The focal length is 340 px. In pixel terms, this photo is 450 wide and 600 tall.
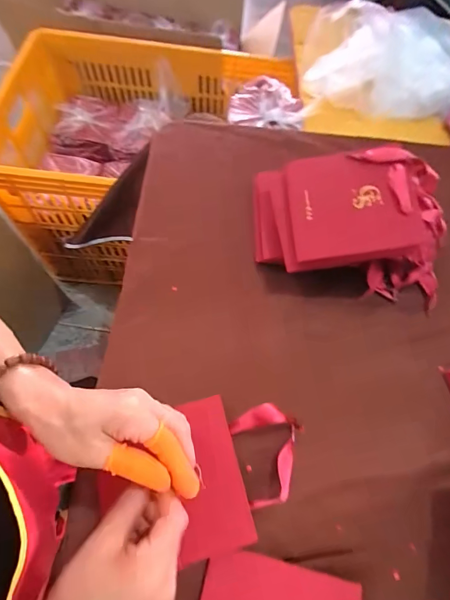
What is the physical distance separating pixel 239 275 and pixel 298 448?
8.70 inches

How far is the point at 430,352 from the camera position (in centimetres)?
41.2

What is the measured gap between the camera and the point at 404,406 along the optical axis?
37.6cm

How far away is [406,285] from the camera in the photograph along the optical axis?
1.433 feet

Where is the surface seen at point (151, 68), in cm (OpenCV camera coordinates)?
(-18.9, -59.8, 92.5)

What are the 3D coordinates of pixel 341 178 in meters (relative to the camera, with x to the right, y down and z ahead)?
(0.139, -0.143, 0.407)

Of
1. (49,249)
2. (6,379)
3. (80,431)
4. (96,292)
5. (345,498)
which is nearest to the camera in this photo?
(80,431)

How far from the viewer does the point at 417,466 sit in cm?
34.7

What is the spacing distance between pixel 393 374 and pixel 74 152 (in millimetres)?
930

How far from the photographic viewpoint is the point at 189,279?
1.434 feet

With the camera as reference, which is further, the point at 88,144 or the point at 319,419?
the point at 88,144

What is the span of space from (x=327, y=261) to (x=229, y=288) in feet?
0.414

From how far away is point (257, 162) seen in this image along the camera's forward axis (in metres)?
0.546

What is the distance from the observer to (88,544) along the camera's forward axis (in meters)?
0.216

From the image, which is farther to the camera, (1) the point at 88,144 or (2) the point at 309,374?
(1) the point at 88,144

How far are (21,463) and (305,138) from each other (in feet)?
1.836

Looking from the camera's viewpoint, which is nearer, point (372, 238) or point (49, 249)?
point (372, 238)

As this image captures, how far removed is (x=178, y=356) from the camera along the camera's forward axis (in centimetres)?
44.1

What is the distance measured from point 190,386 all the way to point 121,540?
0.222 metres

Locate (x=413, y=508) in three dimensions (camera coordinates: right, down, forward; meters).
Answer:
(0.193, 0.214, 0.330)

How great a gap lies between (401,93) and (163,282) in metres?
0.613

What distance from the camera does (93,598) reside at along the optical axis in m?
0.195

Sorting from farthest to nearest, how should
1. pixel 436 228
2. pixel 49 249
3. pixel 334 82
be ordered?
pixel 49 249 → pixel 334 82 → pixel 436 228
